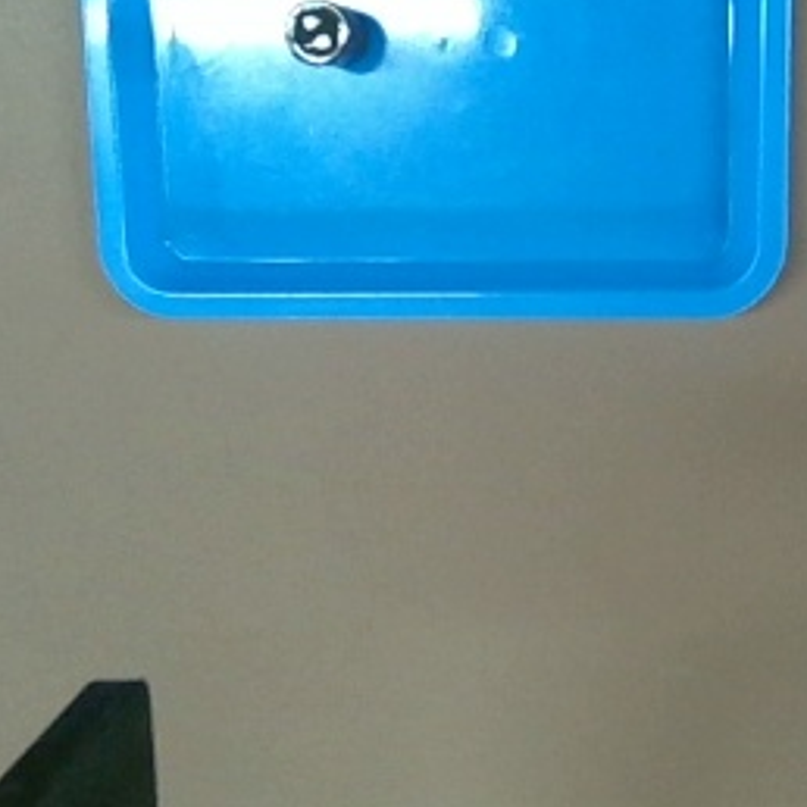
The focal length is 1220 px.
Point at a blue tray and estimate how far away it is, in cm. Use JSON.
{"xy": [761, 32], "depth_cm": 56.6}
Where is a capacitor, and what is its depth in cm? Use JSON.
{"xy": [329, 32], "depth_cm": 55.1}
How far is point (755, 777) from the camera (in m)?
0.66
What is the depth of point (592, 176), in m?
0.60
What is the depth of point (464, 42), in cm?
59.3
